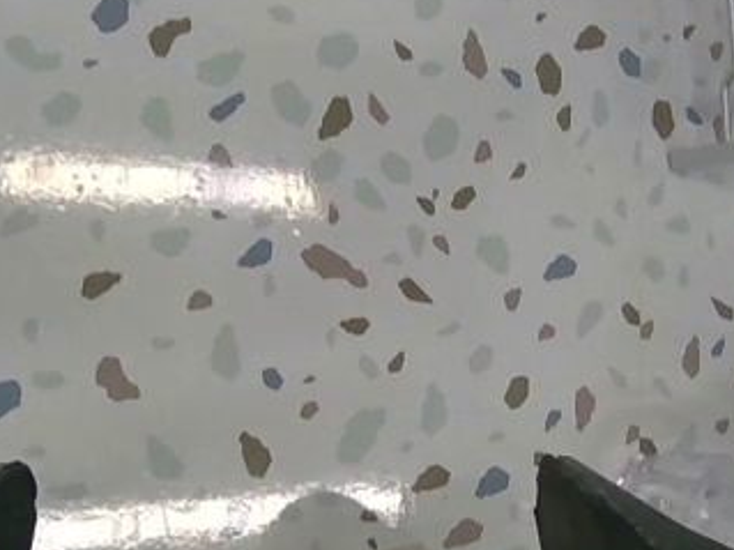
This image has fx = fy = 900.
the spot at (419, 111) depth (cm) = 38.7
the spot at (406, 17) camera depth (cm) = 38.5
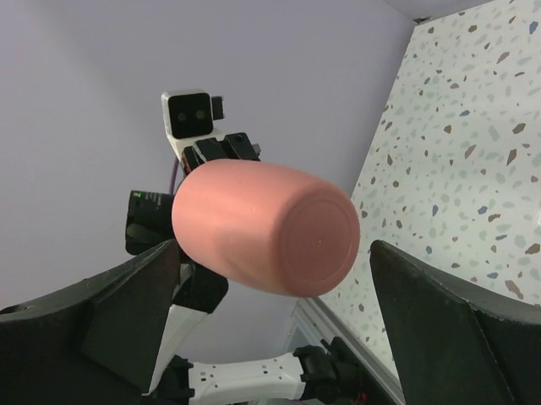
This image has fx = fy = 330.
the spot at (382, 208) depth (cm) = 72.8
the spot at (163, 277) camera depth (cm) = 13.1
